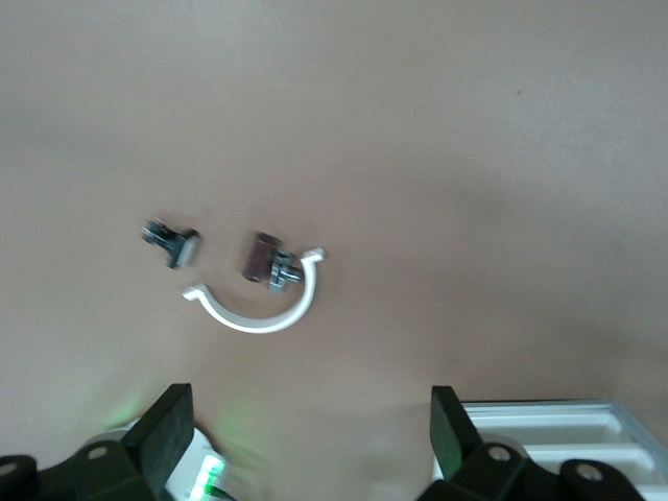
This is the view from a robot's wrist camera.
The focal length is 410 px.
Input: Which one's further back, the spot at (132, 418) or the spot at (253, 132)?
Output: The spot at (132, 418)
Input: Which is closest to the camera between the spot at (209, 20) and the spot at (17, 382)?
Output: The spot at (209, 20)
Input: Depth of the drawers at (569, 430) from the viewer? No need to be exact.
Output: ~64 cm
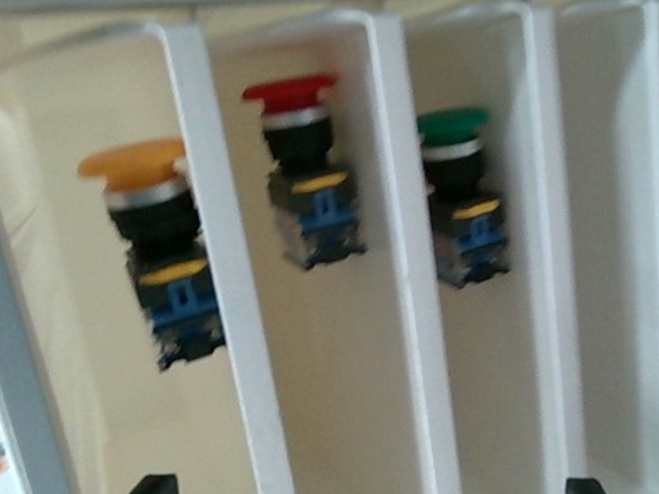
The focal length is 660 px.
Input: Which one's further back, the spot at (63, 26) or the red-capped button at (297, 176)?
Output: The red-capped button at (297, 176)
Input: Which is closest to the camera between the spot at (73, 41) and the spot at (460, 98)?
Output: The spot at (73, 41)
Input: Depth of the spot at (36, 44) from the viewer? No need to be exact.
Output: ~21 cm
